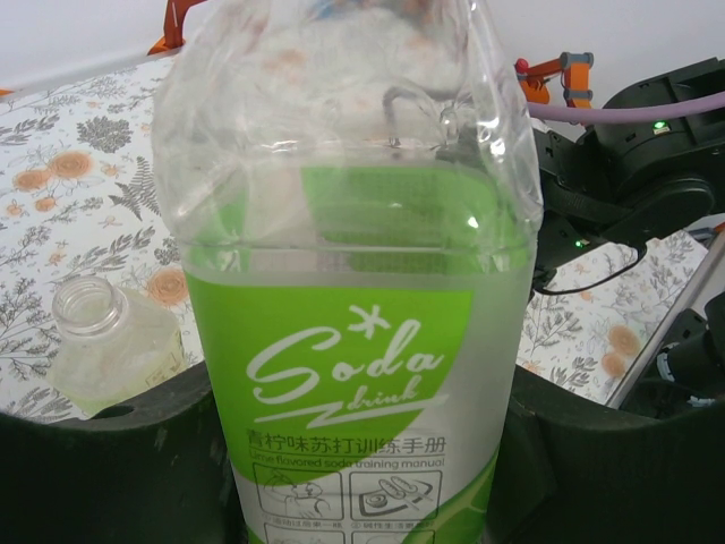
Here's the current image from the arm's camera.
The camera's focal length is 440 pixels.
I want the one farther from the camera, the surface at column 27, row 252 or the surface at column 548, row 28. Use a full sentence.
Of the two, the surface at column 27, row 252 and the surface at column 548, row 28, the farther is the surface at column 548, row 28.

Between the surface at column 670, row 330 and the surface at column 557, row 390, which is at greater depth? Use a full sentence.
Measured from the camera, the farther of the surface at column 670, row 330 and the surface at column 557, row 390 is the surface at column 670, row 330.

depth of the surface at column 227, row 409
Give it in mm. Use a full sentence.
The surface at column 227, row 409 lies at roughly 71 mm from the camera.

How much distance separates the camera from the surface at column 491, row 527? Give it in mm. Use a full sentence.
From where the picture was taken, the surface at column 491, row 527 is about 86 mm away.

